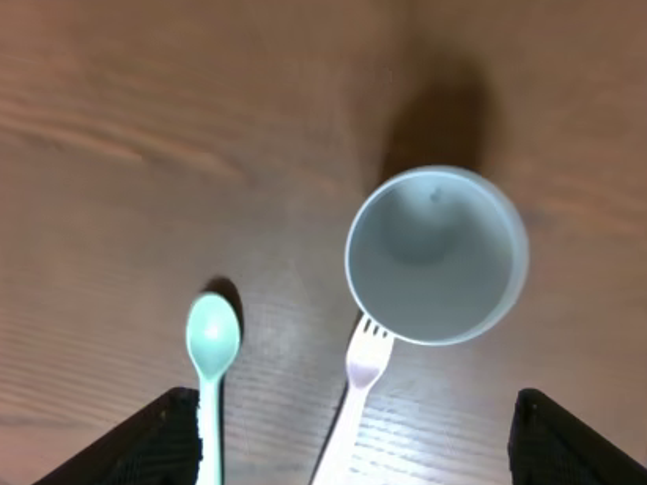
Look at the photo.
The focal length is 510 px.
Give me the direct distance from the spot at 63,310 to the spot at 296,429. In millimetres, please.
168

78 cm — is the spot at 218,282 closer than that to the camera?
Yes

